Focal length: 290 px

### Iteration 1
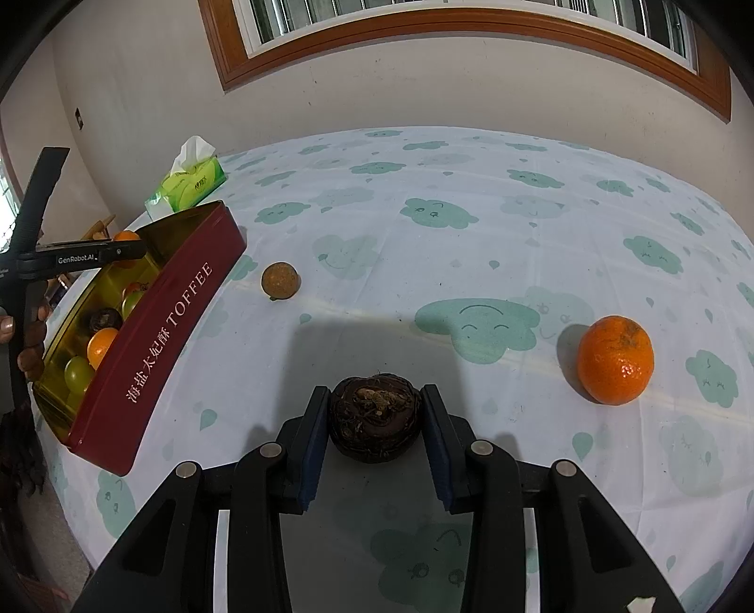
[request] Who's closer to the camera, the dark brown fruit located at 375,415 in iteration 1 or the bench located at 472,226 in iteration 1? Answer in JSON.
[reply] {"answer": "dark brown fruit"}

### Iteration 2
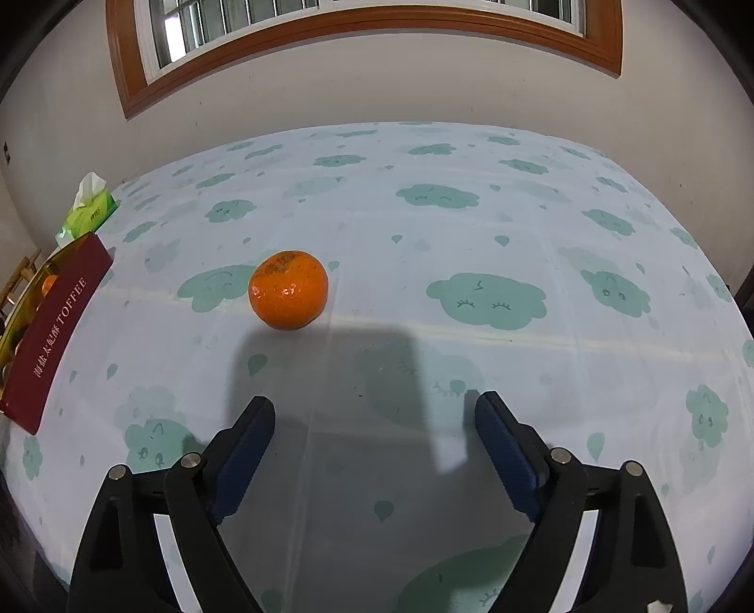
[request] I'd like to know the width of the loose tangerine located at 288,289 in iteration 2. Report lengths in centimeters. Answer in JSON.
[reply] {"answer_cm": 4.1}
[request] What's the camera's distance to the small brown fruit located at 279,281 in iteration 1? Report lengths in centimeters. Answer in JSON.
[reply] {"answer_cm": 17.6}
